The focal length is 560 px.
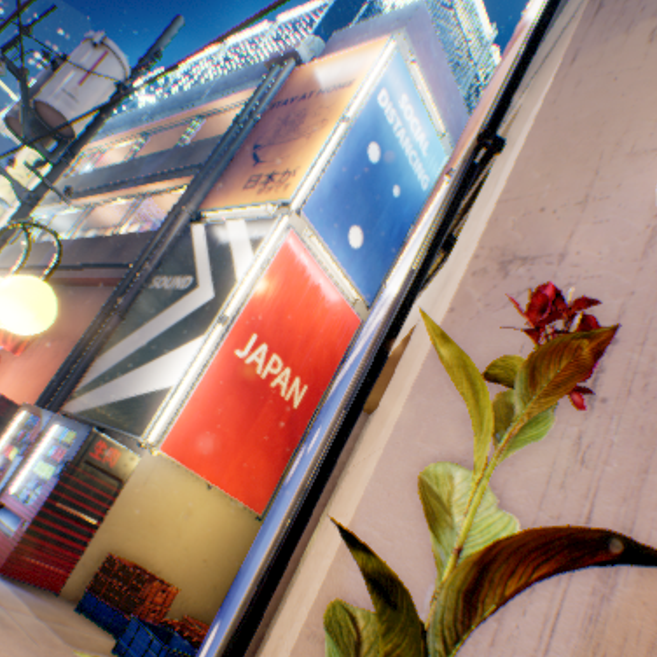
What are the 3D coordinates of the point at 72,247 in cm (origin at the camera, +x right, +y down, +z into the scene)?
(-676, -207, 1487)

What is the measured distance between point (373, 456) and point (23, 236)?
21.6m

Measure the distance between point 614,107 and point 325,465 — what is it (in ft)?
7.96

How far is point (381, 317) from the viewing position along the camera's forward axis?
12.0ft

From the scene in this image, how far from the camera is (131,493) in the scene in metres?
7.71

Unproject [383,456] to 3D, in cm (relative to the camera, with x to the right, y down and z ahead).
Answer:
(24, 58, 246)

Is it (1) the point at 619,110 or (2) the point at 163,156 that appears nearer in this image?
(1) the point at 619,110

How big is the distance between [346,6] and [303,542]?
96.1 feet

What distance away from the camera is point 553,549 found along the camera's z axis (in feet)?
4.57

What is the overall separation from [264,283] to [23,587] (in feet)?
18.1

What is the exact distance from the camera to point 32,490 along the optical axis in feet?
24.4

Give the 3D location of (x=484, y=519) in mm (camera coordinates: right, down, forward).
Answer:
(499, 618, 1747)

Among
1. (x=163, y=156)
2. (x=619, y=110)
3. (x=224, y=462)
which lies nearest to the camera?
(x=619, y=110)

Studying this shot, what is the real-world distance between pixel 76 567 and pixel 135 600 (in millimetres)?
1173

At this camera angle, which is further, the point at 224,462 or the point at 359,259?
the point at 359,259

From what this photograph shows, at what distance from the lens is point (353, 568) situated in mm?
2189

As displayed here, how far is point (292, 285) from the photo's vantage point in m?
9.83

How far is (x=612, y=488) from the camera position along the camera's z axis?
190cm

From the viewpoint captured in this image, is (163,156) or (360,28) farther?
(163,156)

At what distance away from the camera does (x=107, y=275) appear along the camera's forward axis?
1251 cm

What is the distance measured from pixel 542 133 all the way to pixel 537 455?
77.9 inches

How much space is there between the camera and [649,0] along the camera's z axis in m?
3.51

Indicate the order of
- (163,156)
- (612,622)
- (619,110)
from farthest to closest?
(163,156)
(619,110)
(612,622)
